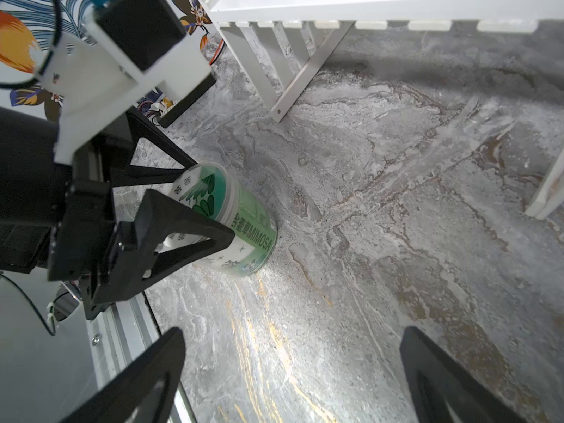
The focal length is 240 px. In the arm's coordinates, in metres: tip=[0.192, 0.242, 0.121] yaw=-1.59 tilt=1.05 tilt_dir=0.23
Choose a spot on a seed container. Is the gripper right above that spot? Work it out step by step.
Seed container: pixel (250, 226)
Where the gripper would land: (353, 350)
Gap right in the picture ≈ -0.076 m
Gap up in the picture ≈ 0.092 m
Picture right, in the arm's axes = (cos(yaw), sin(yaw)) = (cos(-1.59), sin(-1.59)) = (-0.019, -1.000)
Picture up, in the arm's axes = (-sin(yaw), cos(yaw)) = (1.000, -0.019)
Move = gap right × picture right + gap up × picture up = -0.076 × (-0.019, -1.000) + 0.092 × (1.000, -0.019) = (0.093, 0.074) m
New position = tip + move = (0.192, 0.242) + (0.093, 0.074) = (0.285, 0.316) m
Length of the move = √(0.093² + 0.074²) = 0.119 m
Lined up (within 0.02 m)? 0.119 ≥ 0.02, so no
